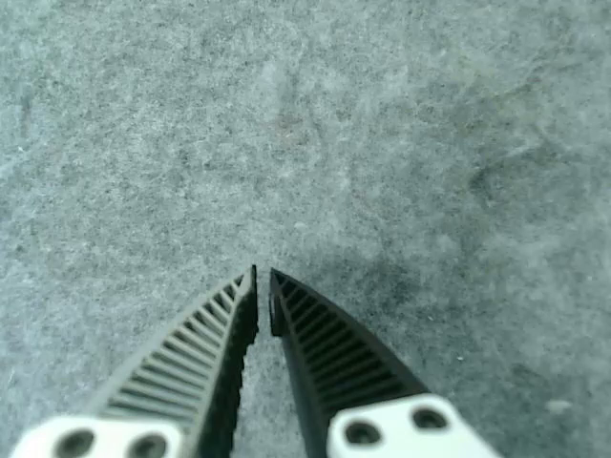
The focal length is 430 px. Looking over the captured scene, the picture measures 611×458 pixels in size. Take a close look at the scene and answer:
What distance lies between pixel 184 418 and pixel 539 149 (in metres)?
0.15

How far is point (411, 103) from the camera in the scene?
0.17m

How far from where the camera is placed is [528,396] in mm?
142

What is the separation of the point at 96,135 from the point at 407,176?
0.12 metres

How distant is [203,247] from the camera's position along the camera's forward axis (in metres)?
0.16

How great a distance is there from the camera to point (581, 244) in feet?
0.49

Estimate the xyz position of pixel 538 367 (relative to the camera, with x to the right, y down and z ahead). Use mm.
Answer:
(78, 45, 143)

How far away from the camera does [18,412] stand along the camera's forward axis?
15.2cm

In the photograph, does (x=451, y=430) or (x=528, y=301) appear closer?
(x=451, y=430)

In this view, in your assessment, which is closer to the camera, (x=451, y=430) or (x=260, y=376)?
(x=451, y=430)

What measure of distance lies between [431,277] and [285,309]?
2.37 inches

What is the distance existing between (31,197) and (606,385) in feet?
0.70

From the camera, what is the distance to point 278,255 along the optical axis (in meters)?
0.16

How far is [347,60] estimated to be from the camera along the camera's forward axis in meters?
0.17

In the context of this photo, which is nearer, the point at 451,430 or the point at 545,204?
the point at 451,430

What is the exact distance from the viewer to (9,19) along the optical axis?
185 millimetres

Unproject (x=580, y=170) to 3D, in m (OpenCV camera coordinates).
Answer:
(0.099, -0.022, 0.155)

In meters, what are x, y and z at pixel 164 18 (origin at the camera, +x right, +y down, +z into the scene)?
(-0.058, -0.088, 0.178)

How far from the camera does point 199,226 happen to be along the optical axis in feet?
0.53

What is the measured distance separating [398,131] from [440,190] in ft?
0.09

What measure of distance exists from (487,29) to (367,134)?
6.3cm
